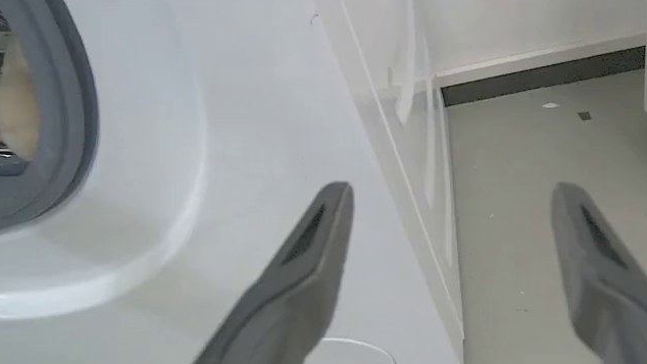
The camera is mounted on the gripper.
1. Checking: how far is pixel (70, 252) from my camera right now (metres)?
It's 0.442 metres away.
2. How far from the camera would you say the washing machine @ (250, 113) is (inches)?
It's 11.6 inches away.
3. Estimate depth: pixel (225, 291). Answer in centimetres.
The depth is 41.8 centimetres.
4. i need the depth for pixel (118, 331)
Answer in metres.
It's 0.479 metres away.
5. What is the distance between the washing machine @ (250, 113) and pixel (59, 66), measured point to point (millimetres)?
Approximately 110 millimetres.
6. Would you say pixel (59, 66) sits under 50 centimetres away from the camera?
Yes
